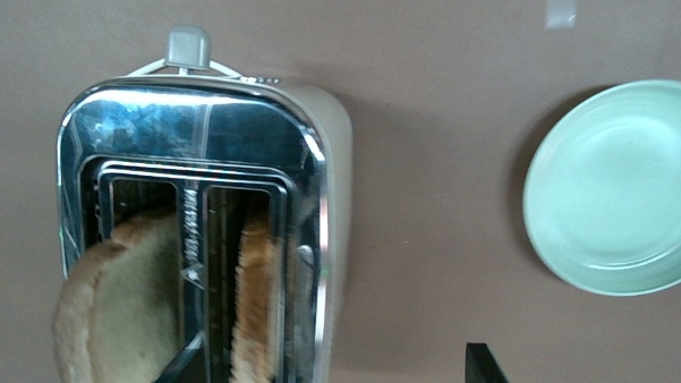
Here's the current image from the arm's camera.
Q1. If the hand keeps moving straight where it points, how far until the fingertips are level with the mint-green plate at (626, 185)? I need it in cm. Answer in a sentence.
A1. Along the gripper's pointing direction, the mint-green plate at (626, 185) lies ahead of the fingertips by 24 centimeters.

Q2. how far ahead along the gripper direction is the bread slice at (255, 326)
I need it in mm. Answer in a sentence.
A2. Measured along the approach axis, the fingertips are short of the bread slice at (255, 326) by 55 millimeters.

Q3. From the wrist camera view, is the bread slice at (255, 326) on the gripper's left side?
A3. yes

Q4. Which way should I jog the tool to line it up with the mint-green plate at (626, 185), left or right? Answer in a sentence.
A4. To reach the mint-green plate at (626, 185), the hand has to go right.

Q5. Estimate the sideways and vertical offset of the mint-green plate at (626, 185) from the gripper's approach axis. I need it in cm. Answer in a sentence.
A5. The sideways and vertical offset from the gripper's axis to the mint-green plate at (626, 185) is 25 centimeters to the right and 5 centimeters up.

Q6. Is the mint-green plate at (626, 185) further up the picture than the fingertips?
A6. Yes.

